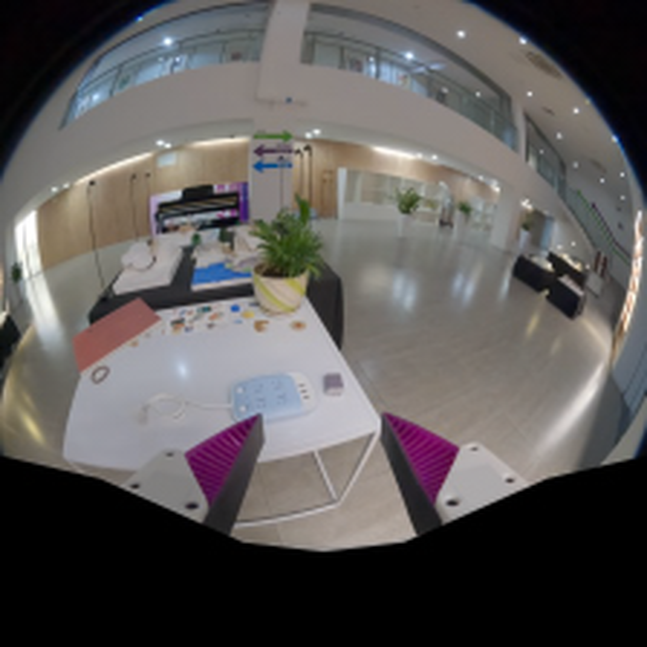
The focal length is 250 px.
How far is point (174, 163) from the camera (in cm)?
390.2
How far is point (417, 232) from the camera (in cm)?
590.4
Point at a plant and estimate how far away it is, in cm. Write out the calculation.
Position in the image: (290, 246)
Opposite edges: (260, 244), (317, 235)
Span in the image = sqrt((317 - 260)**2 + (244 - 235)**2) = 58 px
Real span ~ 17.1 cm
Depth = focal length * real span / span in the image = 250 * 17.1 / 58 = 73.7 cm
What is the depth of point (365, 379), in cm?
175.1
